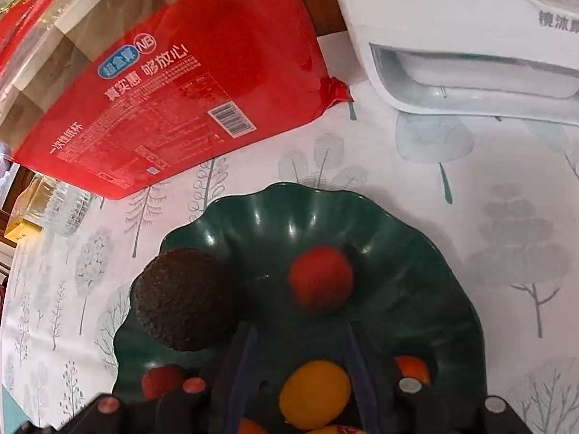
depth from camera for the dark avocado
I need it in centimeters. A rough figure will do.
14 cm, roughly.

Between the dark avocado at column 182, row 299 and the red tomato at column 321, row 277, how far is it, in centimeters? A rough figure will do.
About 7 cm, straight-line.

Would a 1.4 cm slot accommodate the red tomato widthwise? Yes or no?
no

the depth at the dark green scalloped plate, in centimeters? A rough figure will do.
I'd say 13 cm.

i need the depth for the white appliance
I need it in centimeters. A rough figure will do.
It's 10 cm away.

